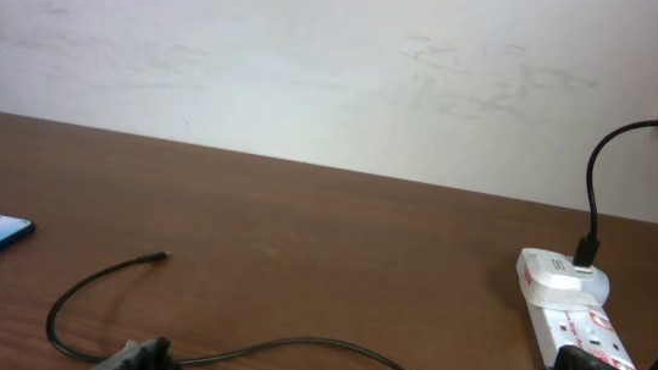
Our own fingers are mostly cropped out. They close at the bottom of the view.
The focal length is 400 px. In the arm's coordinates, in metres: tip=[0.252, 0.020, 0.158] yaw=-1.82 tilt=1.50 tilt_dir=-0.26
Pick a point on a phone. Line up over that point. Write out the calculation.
Phone: at (4, 230)
Going straight down, the gripper lands: below the picture
Gap right in the picture ≈ -0.332 m
Gap up in the picture ≈ 0.254 m
Picture right, in the arm's axes = (cos(yaw), sin(yaw)) = (cos(-1.82), sin(-1.82)) = (-0.247, -0.969)
Picture up, in the arm's axes = (-sin(yaw), cos(yaw)) = (0.969, -0.247)
Move = gap right × picture right + gap up × picture up = -0.332 × (-0.247, -0.969) + 0.254 × (0.969, -0.247) = (0.328, 0.259) m
New position = tip + move = (0.252, 0.020) + (0.328, 0.259) = (0.580, 0.279) m
Length of the move = √(0.328² + 0.259²) = 0.418 m
Already lined up (within 0.02 m)? 0.418 ≥ 0.02, so no
